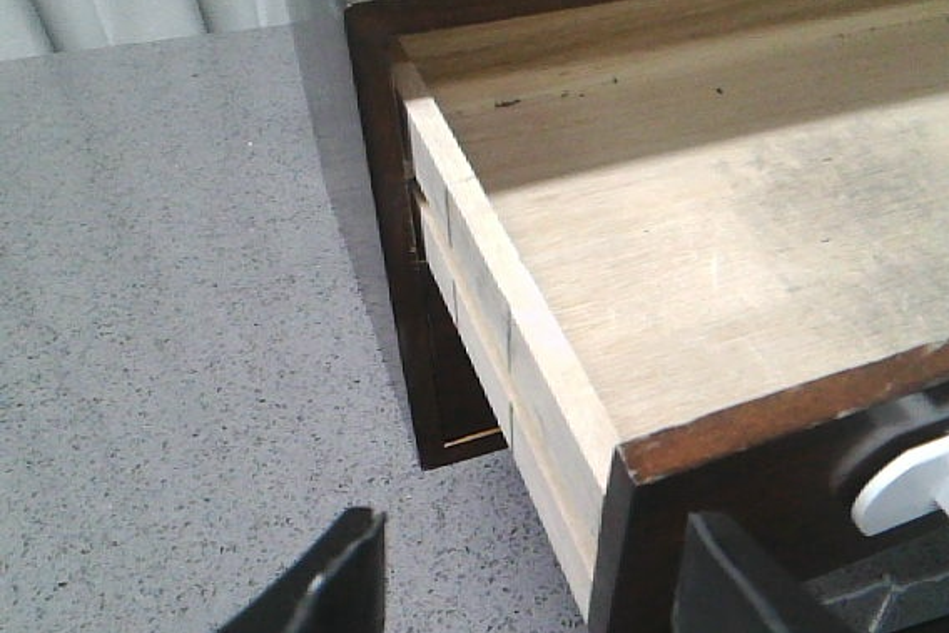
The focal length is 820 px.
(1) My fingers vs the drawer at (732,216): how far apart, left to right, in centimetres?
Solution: 7.6 cm right
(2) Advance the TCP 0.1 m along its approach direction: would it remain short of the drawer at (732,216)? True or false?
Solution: True
